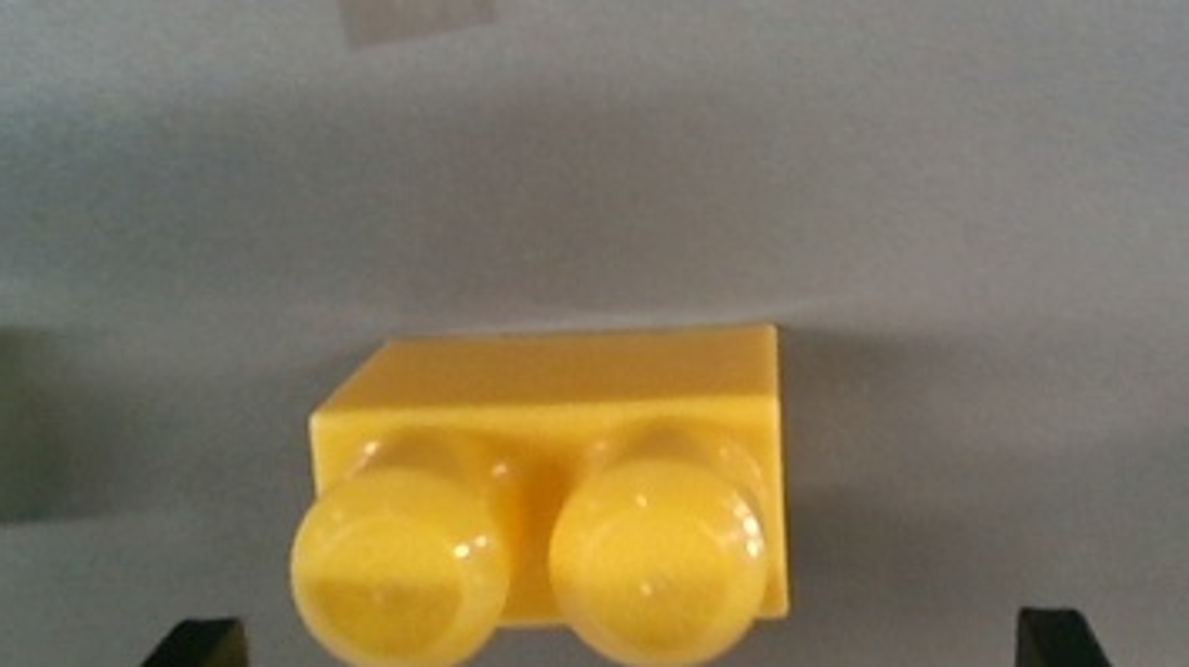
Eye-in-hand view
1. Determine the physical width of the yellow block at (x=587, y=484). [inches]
approximately 2.3 in
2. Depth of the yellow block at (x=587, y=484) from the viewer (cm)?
approximately 15.7 cm
